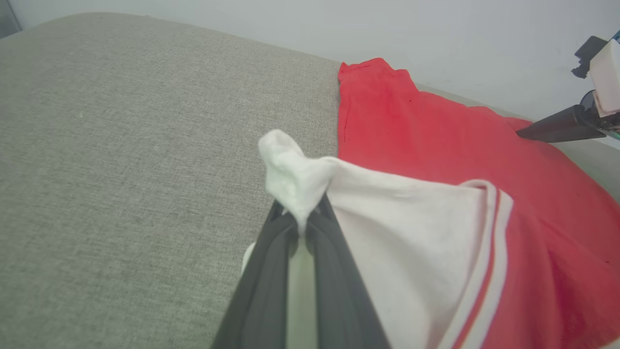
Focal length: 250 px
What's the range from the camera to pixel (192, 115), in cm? 20.2cm
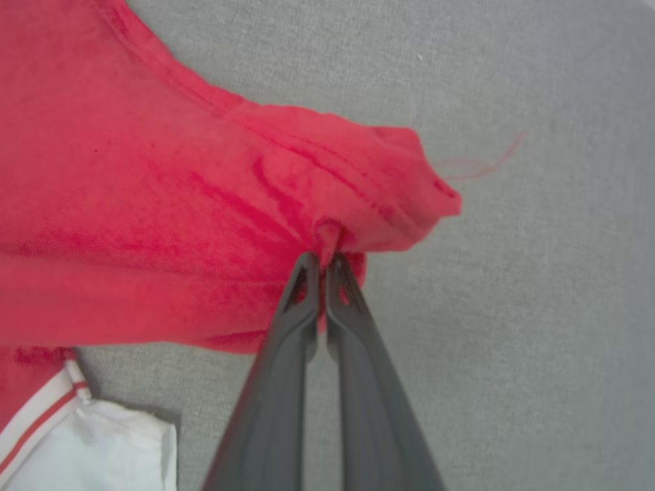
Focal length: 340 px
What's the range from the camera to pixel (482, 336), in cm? 19.9cm
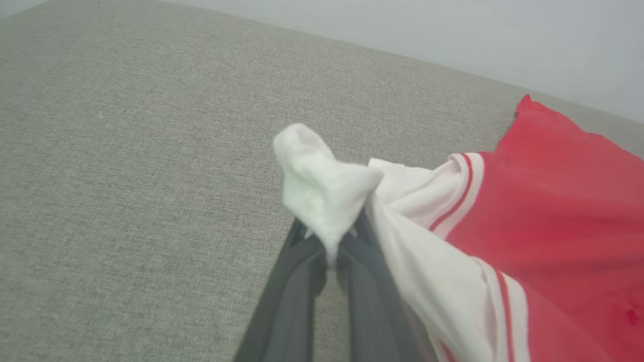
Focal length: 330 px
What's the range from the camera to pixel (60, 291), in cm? 16.2cm
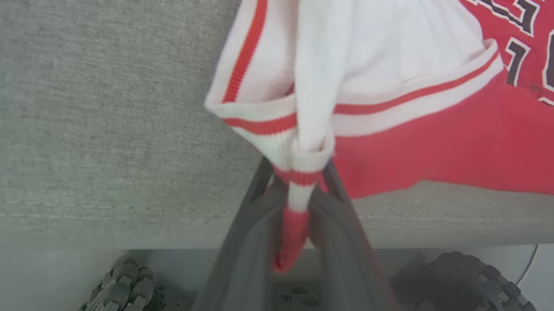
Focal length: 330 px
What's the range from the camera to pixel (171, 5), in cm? 12.9cm
